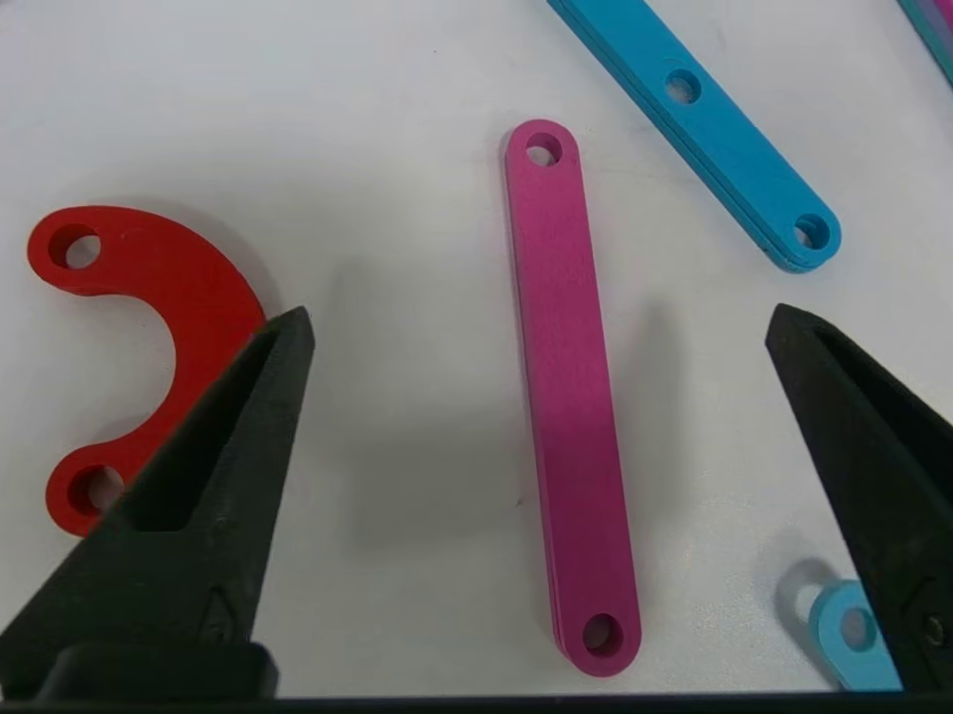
Quick one: tapping the red C-curve to move it farther from the pink strip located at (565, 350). left or right side, as seen in the image?
=> right
A lid slides in horizontally and hides the pink strip only after hiding the red C-curve. From which side of the image does it enter: right or left?
=> left
